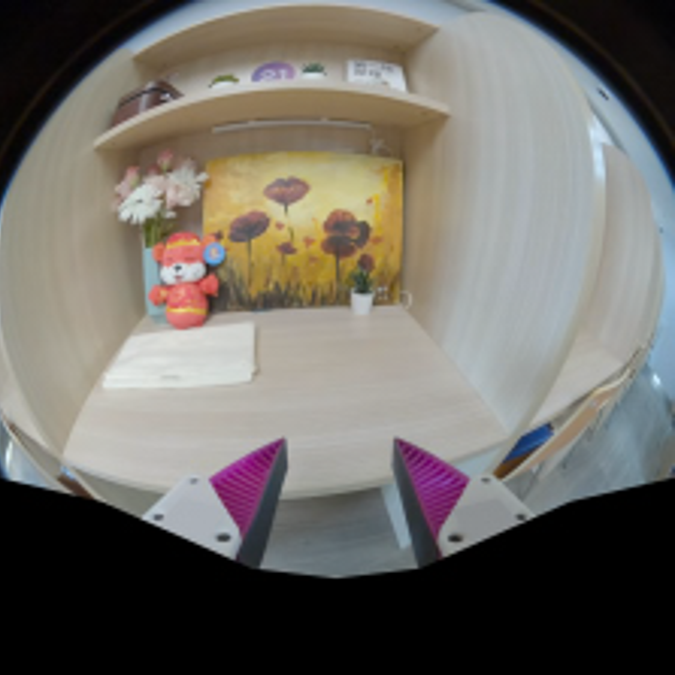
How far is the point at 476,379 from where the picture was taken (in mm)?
418

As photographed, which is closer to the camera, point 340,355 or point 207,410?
point 207,410

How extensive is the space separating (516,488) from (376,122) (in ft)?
4.79

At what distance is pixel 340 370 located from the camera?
0.47 meters

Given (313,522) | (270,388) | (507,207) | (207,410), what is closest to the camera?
(507,207)

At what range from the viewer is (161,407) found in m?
0.35

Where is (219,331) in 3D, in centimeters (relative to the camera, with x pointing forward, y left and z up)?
(52.9, 25.2, 1.3)

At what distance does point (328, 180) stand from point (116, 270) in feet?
1.86

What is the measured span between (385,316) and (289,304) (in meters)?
0.24

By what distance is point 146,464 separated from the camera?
10.14 inches

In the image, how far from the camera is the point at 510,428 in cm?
33.7

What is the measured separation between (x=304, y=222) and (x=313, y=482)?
0.54 meters

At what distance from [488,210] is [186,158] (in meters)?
0.65

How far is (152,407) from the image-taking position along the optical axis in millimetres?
348

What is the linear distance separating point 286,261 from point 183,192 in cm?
30.6

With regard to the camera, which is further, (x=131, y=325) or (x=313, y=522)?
(x=313, y=522)

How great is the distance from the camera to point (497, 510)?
66 mm

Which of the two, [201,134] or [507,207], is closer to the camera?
[507,207]

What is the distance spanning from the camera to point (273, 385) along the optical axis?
42.2 centimetres

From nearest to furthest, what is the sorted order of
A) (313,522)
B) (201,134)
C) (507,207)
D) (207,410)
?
(507,207) < (207,410) < (201,134) < (313,522)

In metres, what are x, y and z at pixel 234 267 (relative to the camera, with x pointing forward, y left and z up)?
(0.589, 0.247, 0.168)

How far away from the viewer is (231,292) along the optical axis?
0.61 m

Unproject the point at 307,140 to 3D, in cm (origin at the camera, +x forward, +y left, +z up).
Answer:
(52.6, 7.6, 49.5)
